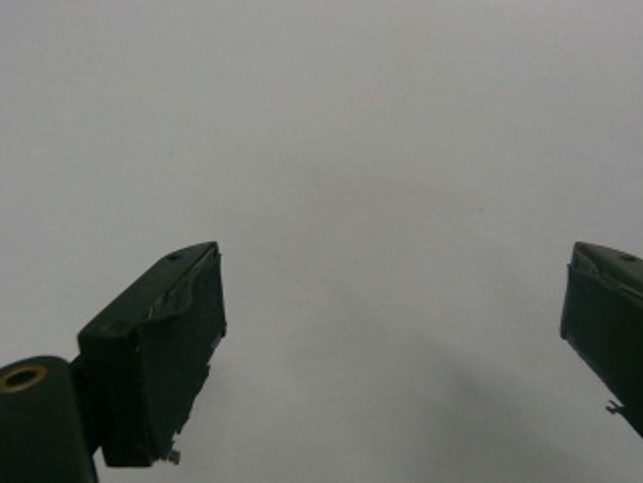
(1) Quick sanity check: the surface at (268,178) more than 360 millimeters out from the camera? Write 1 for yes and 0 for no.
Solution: 0
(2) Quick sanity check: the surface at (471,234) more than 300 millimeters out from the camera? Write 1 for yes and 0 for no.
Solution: 0
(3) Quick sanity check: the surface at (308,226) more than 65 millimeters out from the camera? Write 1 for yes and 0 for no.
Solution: 1
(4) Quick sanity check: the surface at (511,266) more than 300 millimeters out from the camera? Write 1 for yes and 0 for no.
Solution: 0
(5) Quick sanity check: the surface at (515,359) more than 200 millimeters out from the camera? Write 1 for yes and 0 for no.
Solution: 0
